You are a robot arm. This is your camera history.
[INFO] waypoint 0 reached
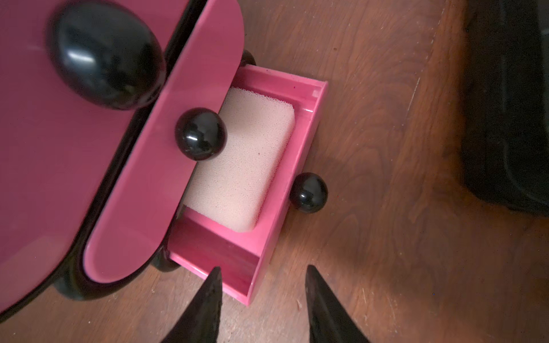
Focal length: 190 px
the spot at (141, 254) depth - 11.8 cm
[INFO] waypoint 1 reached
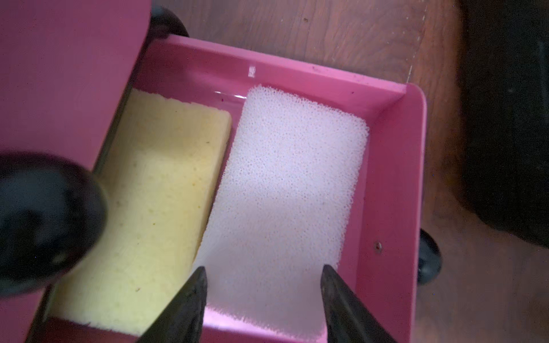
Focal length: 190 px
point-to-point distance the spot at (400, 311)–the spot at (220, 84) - 16.3 cm
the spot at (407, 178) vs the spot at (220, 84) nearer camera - the spot at (407, 178)
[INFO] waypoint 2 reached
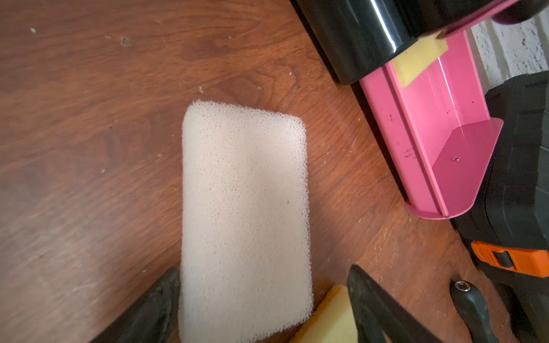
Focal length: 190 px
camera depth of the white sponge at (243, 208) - 10.2 cm
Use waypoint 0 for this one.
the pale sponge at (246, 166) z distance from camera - 16.4 cm
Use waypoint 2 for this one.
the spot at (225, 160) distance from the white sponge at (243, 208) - 2.5 cm
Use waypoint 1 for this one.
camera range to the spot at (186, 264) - 10.8 cm
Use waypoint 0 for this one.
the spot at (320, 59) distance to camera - 22.5 cm
